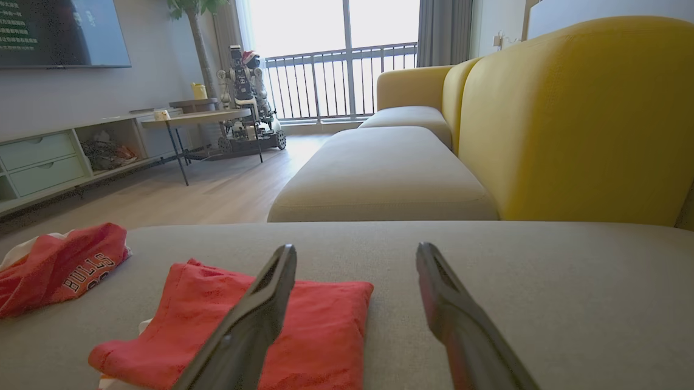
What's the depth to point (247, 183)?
~220.9 centimeters
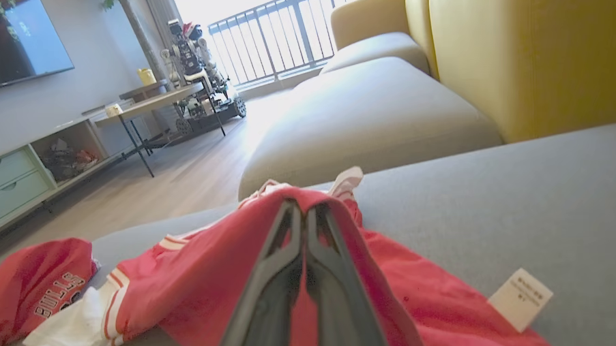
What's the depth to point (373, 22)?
~276.7 centimeters
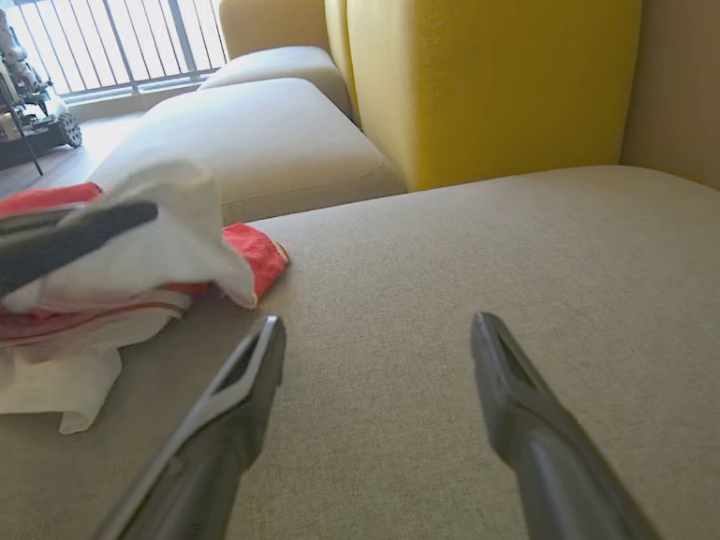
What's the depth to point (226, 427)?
~7.9 centimeters
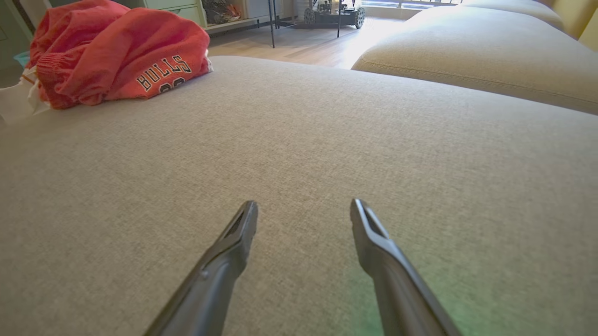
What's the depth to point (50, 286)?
~11.0 centimeters
